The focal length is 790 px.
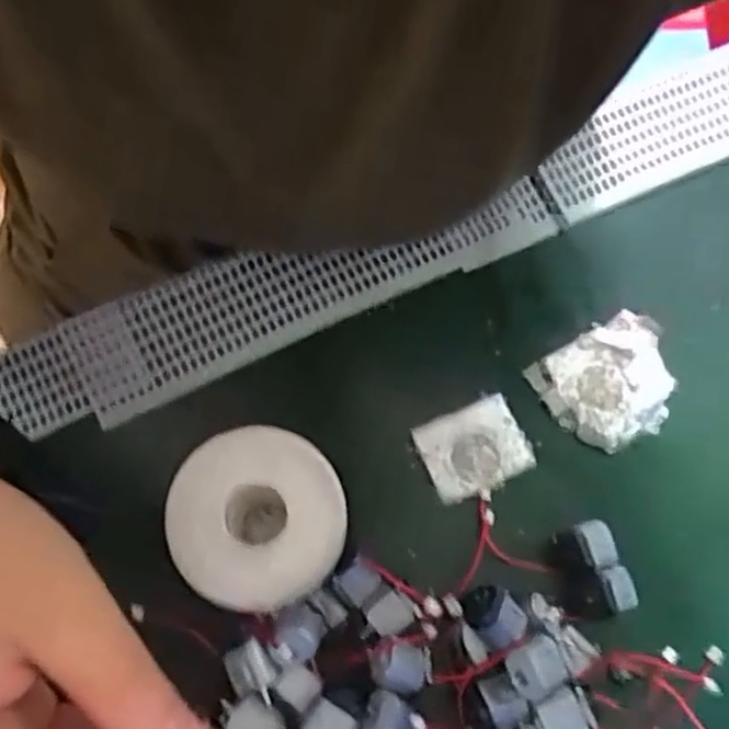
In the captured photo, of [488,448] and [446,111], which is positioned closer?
[446,111]

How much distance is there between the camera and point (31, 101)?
0.264 m

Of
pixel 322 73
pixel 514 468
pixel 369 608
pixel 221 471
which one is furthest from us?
pixel 514 468

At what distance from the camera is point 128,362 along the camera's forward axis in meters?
0.358

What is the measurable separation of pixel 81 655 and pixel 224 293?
217mm

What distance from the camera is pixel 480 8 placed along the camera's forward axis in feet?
0.713

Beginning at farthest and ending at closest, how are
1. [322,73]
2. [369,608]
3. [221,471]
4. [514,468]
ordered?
[514,468] > [369,608] > [221,471] > [322,73]

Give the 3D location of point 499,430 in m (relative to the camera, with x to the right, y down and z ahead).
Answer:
(0.062, 0.030, 0.361)

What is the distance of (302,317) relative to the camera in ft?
1.225

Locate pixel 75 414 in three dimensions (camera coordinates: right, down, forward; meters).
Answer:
(-0.130, 0.023, 0.353)

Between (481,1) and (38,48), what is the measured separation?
0.134 m

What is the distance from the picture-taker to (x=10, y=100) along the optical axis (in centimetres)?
26.4

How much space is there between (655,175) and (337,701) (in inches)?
11.04

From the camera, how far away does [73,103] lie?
0.863 feet

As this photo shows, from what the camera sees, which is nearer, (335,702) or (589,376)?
(335,702)

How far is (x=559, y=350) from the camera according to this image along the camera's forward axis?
374 millimetres

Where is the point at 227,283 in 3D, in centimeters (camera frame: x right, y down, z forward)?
(-6.5, -3.8, 37.2)

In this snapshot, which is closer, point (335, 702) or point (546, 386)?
point (335, 702)

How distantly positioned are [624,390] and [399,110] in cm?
18.2

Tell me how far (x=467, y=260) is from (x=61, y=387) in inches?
7.80

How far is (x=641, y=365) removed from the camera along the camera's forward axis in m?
0.373

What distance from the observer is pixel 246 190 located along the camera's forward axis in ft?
0.969

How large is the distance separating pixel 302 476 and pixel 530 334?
145 millimetres
